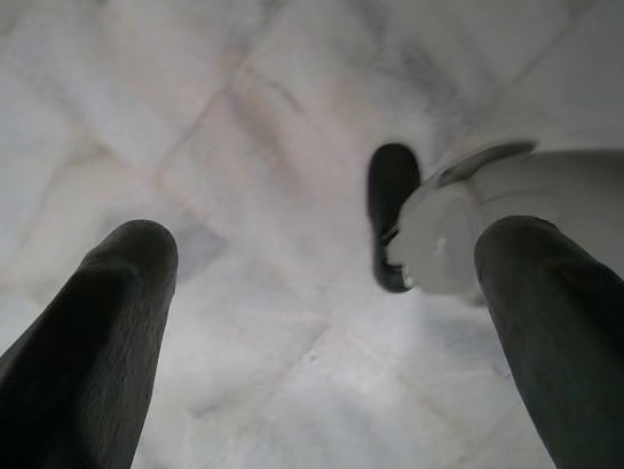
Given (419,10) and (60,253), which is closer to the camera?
(419,10)

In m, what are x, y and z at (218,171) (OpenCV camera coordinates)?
(-0.125, -0.084, 0.611)

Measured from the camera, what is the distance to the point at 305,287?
2.069 feet

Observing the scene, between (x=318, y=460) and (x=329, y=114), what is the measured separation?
484mm

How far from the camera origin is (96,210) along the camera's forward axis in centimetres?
62.4

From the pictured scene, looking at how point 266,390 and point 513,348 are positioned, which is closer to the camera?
point 513,348

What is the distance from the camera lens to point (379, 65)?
0.59 m

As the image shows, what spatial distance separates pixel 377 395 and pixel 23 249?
0.54 metres

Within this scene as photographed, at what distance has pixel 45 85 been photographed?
0.60 meters

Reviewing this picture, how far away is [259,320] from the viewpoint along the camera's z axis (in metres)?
0.64

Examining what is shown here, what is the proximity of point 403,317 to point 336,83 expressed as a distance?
322 mm

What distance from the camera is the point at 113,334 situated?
66mm

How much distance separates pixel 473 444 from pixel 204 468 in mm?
387

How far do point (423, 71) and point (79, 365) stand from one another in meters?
0.60

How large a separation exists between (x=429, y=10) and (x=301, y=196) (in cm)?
28.4

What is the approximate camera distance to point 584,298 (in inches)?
2.84

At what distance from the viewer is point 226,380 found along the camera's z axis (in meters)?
0.66

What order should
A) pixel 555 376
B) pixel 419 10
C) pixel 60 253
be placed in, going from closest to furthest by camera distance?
pixel 555 376 → pixel 419 10 → pixel 60 253

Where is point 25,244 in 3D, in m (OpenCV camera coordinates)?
(-0.403, 0.015, 0.635)

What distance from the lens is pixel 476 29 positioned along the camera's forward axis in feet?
1.90

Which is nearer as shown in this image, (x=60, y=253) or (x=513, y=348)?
(x=513, y=348)

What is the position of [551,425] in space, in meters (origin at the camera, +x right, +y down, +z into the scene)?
(0.039, 0.031, 0.078)

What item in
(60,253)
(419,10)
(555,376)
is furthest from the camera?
(60,253)
